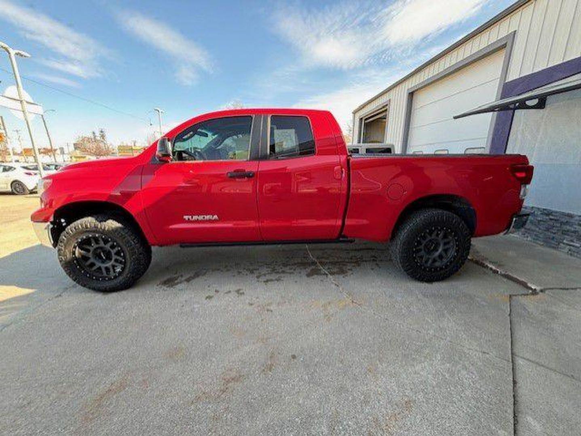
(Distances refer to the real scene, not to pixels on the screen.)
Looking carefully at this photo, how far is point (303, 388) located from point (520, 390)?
4.60ft

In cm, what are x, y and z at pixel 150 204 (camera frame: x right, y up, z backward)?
(-150, 14, -271)

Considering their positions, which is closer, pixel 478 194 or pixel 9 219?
pixel 478 194

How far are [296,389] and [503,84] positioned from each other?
21.2 feet

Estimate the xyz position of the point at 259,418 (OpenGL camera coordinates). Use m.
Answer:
(-0.18, -1.18, -1.49)

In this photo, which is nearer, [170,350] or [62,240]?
[170,350]

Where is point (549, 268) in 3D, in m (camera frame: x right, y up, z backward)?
(3.50, -0.68, -3.43)

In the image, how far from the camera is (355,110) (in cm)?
1369

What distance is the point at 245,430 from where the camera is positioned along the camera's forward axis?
1.42 m

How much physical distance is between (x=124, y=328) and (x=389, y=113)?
406 inches

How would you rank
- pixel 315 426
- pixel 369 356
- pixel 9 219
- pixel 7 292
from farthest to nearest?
pixel 9 219
pixel 7 292
pixel 369 356
pixel 315 426

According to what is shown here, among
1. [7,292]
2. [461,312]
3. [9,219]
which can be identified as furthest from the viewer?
[9,219]

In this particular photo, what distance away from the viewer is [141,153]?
2764mm

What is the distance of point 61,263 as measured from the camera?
278cm

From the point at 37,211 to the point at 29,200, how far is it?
992cm

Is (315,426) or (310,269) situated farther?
(310,269)

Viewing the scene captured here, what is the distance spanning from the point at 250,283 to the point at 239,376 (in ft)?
4.39

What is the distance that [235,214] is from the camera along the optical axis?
2807mm

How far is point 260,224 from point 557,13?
5.65 m

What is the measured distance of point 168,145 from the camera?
2572 mm

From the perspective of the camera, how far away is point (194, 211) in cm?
277

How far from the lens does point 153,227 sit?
9.18 feet

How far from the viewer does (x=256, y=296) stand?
2.79 meters
